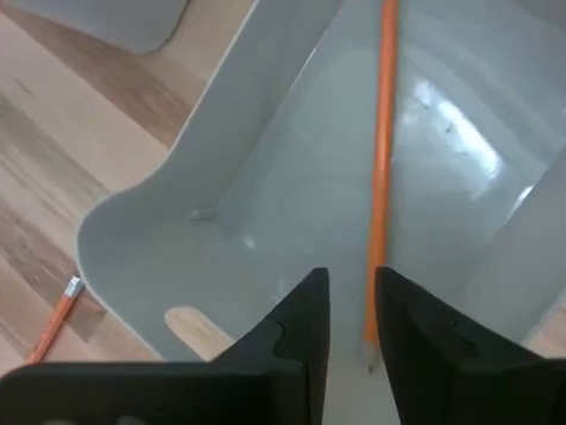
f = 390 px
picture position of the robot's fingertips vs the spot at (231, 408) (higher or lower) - higher
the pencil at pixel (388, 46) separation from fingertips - 12.3 cm
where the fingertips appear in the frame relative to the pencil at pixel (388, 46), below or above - below
